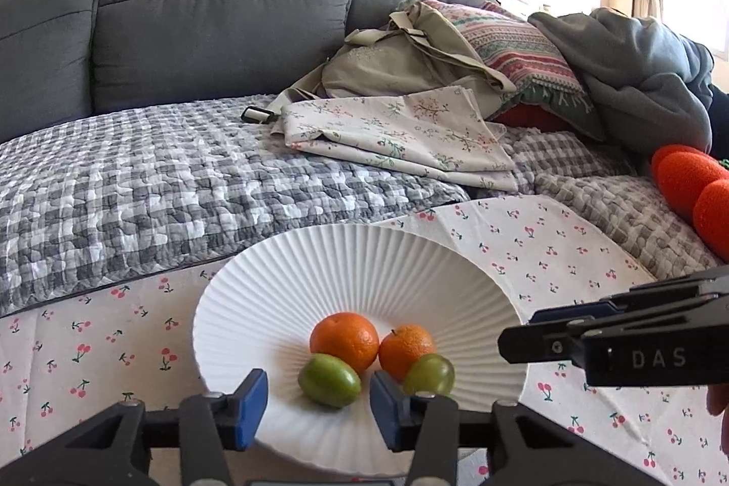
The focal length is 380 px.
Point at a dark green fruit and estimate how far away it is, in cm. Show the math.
Pixel: (328, 379)
Opposite edges: (305, 365), (355, 399)
Apparent size = sqrt((355 - 305)^2 + (399 - 365)^2) = 60 px
Physical size ≈ 3.4 cm
Depth = focal length * physical size / apparent size = 380 * 3.4 / 60 = 21.5 cm
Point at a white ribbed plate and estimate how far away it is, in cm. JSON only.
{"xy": [260, 308], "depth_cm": 25.9}
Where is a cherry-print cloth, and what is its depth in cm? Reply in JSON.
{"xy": [4, 386], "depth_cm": 21.1}
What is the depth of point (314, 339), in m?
0.229
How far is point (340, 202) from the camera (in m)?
0.367
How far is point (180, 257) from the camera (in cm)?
31.8
